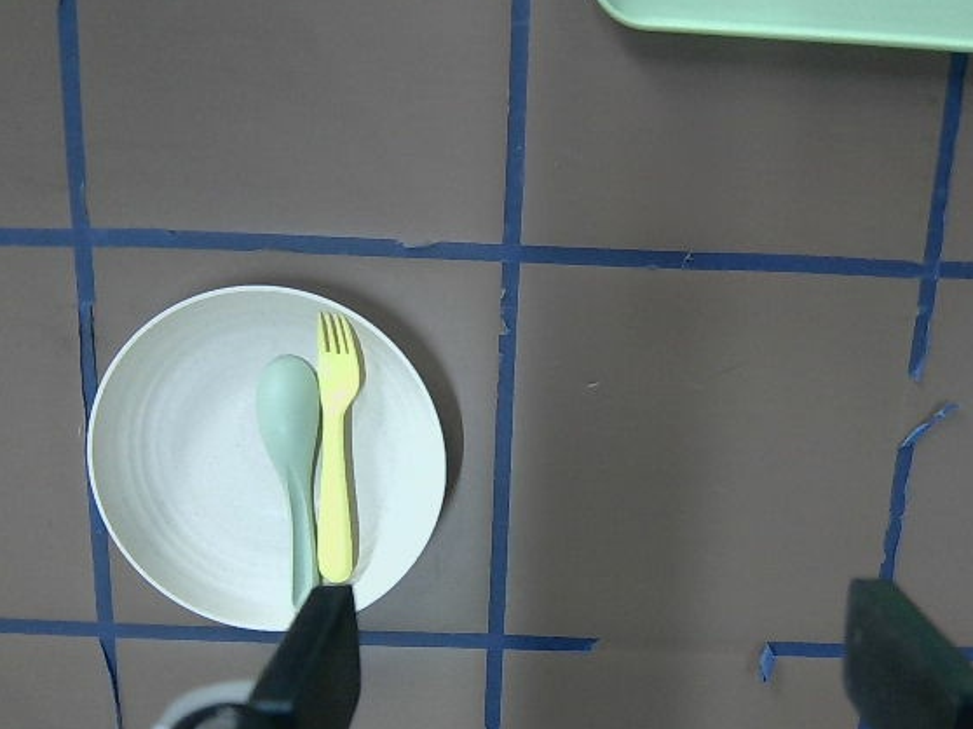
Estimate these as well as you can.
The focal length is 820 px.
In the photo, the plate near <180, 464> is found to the left of the gripper.
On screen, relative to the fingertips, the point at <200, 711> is lower.
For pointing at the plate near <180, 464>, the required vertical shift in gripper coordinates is down.
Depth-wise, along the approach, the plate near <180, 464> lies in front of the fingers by 30.5 cm.
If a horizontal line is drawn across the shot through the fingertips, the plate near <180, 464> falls above it.
